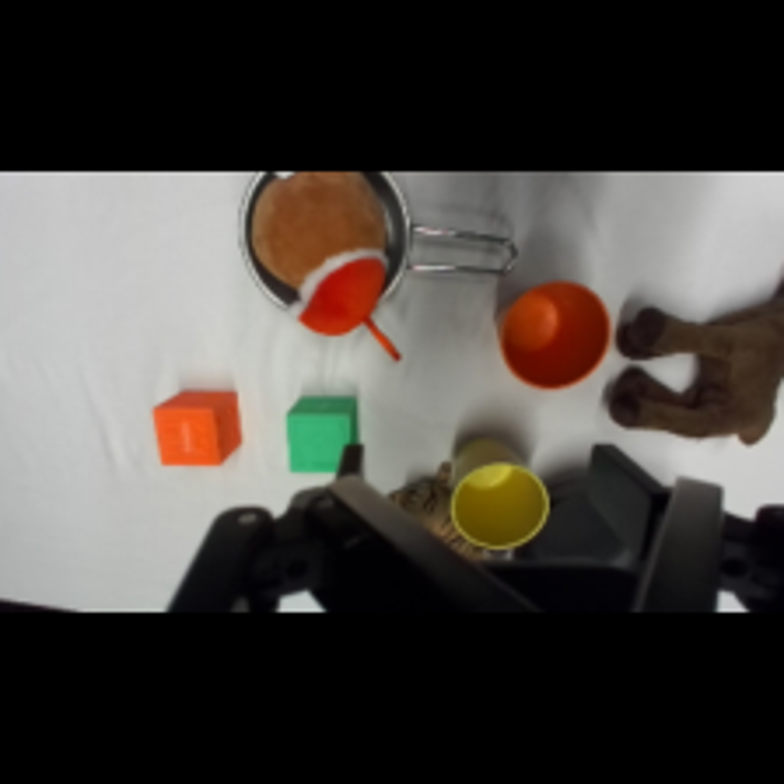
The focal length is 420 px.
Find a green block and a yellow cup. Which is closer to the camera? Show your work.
Green block: pixel (320, 428), depth ~ 37.8 cm
Yellow cup: pixel (495, 502), depth ~ 41.7 cm
Depths: 37.8 < 41.7
Closer: green block
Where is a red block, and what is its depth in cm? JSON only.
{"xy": [194, 428], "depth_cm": 38.3}
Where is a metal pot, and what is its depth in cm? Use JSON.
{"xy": [400, 232], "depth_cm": 35.0}
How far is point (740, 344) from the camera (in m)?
0.35
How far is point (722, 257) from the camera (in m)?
0.37
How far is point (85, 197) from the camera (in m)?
0.38
